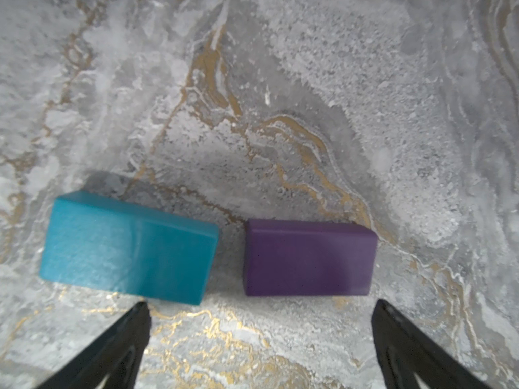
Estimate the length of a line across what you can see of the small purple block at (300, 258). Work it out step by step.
Physical size ~ 6.3 cm
Edges: (244, 257), (374, 261)
Size in pixels = sqrt((374 - 244)**2 + (261 - 257)**2) = 130 px
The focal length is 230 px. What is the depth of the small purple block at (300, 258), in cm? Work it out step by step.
Depth = focal length * physical size / size in pixels = 230 * 6.3 / 130 = 11.1 cm
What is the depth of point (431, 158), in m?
0.13
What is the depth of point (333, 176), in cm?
11.7
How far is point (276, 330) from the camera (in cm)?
12.2
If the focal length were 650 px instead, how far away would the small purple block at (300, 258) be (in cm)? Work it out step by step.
Depth = focal length * physical size / size in pixels = 650 * 6.3 / 130 = 31.5 cm
